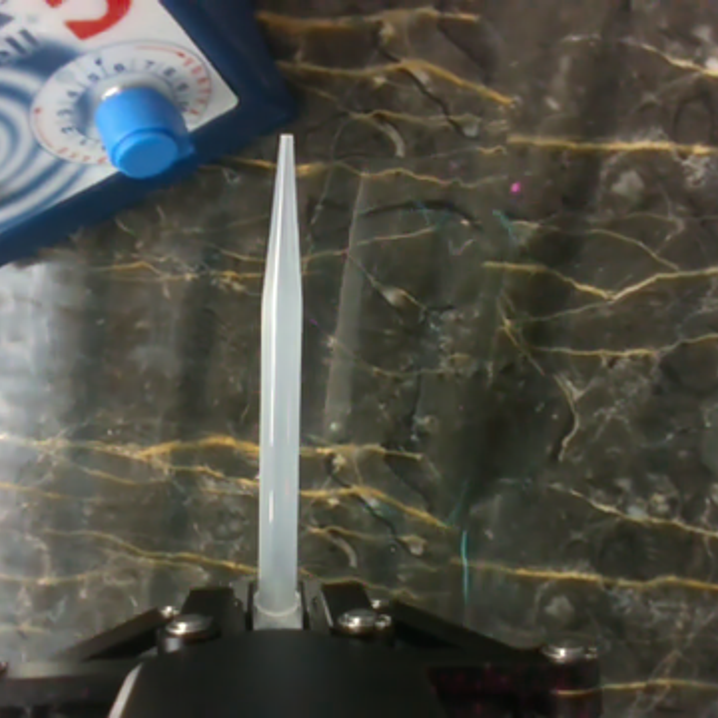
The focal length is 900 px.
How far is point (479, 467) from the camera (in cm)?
31.6
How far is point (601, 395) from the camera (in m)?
0.30
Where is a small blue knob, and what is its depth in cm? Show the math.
Pixel: (140, 126)
Edges: (126, 88), (159, 172)
Size in the image = √((159 − 126)² + (172 − 88)²) = 90 px
Real size ≈ 2.3 cm
Depth = focal length × real size / size in the image = 900 × 2.3 / 90 = 23.0 cm
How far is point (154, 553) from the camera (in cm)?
34.1
